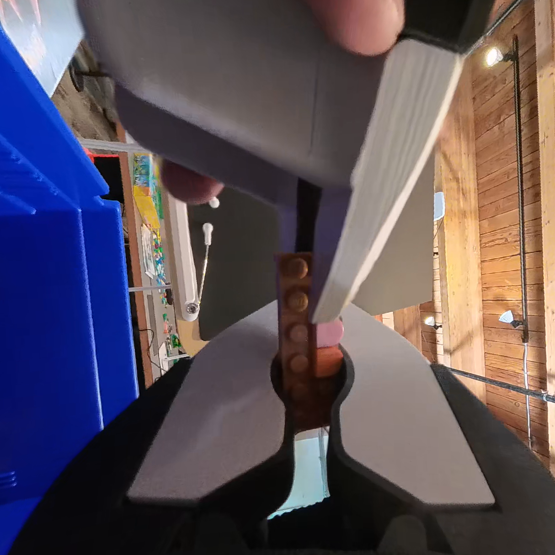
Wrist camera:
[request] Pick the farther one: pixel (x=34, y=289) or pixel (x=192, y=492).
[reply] pixel (x=34, y=289)
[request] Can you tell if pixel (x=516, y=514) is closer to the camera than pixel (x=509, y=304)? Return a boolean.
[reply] true
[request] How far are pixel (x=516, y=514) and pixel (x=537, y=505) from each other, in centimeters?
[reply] 0.5
